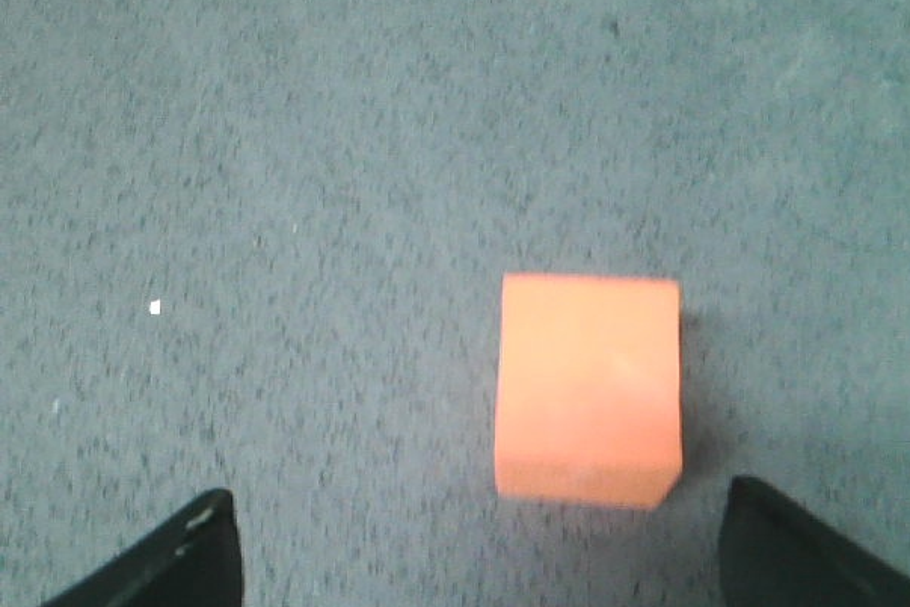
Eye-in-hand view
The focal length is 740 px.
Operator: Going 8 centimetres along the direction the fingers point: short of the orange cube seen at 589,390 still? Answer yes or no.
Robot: yes
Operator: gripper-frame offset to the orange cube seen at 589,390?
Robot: right by 31 millimetres, down by 28 millimetres, forward by 117 millimetres
